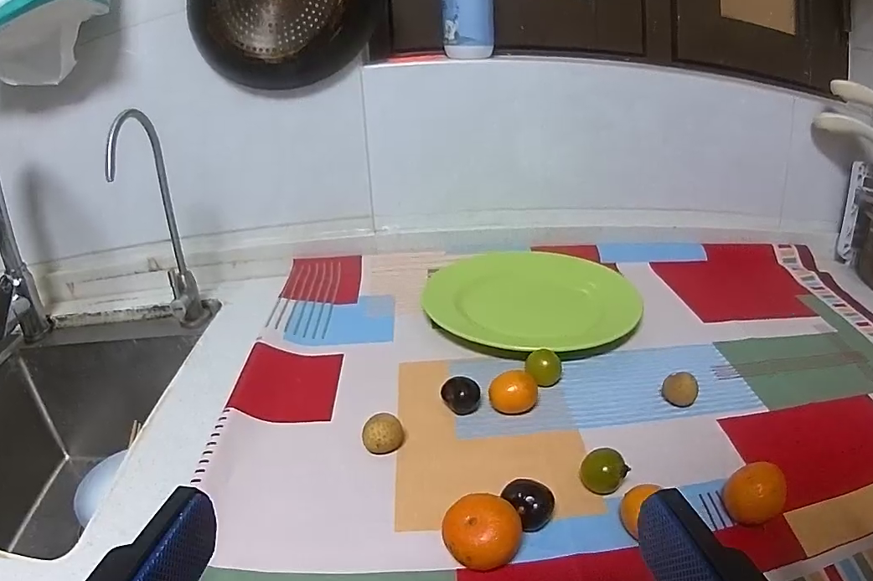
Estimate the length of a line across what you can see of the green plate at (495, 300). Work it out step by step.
Real span ≈ 21.3 cm
Opposite edges: (421, 299), (642, 304)
Span in the image = √((642 − 421)² + (304 − 299)²) = 221 px
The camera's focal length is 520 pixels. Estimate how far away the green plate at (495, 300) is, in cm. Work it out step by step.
Depth = focal length × real span ÷ span in the image = 520 × 21.3 ÷ 221 = 50.1 cm
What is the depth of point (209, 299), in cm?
58.3
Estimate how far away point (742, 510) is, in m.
0.243
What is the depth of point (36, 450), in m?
0.561
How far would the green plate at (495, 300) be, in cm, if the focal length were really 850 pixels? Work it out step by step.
Depth = focal length × real span ÷ span in the image = 850 × 21.3 ÷ 221 = 81.9 cm
